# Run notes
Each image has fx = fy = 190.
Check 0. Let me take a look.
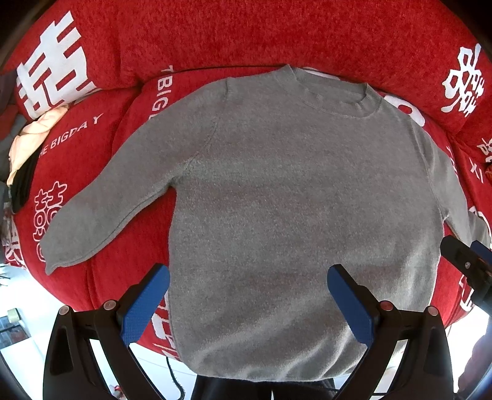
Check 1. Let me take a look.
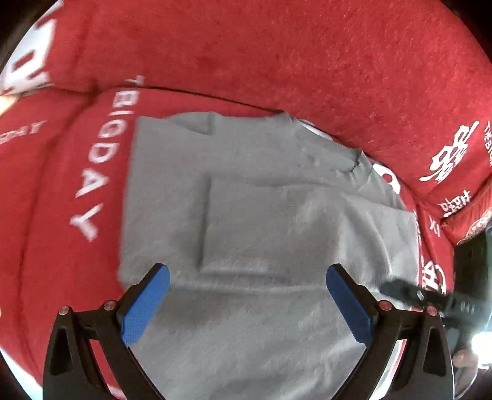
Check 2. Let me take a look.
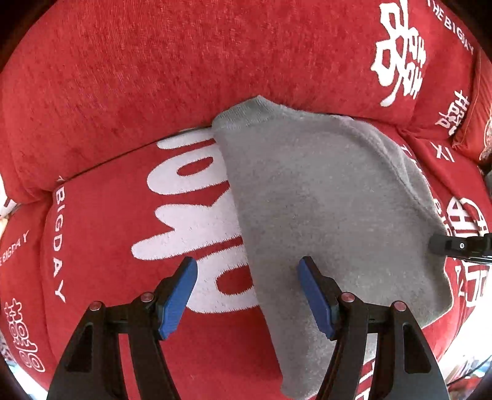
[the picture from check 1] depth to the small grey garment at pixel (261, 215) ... 6.9 in
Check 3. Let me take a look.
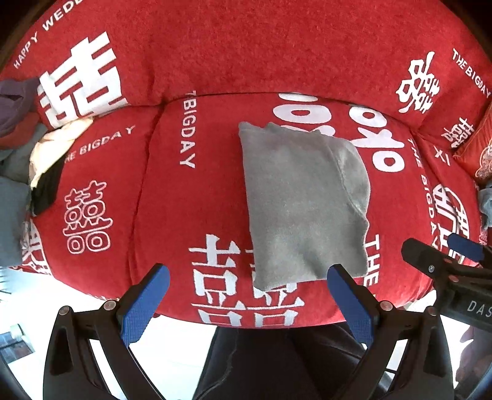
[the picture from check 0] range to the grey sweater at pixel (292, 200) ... 8.2 in
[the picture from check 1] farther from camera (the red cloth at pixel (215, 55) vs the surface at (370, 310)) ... The red cloth at pixel (215, 55)
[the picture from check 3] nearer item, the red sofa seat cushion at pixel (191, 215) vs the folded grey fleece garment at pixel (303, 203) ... The folded grey fleece garment
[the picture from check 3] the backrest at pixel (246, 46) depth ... 10.0 in
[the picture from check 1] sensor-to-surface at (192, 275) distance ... 5.3 in
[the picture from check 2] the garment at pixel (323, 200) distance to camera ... 5.8 in
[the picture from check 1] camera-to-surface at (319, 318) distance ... 6.3 in
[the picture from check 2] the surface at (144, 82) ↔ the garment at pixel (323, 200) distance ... 7.8 in
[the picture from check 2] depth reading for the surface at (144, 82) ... 5.2 in
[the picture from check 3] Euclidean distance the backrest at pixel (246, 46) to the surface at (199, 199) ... 12.1 in
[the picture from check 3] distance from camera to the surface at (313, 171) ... 11.3 in
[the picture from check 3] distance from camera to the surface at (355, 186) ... 11.2 in
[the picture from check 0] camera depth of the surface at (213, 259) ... 8.0 in
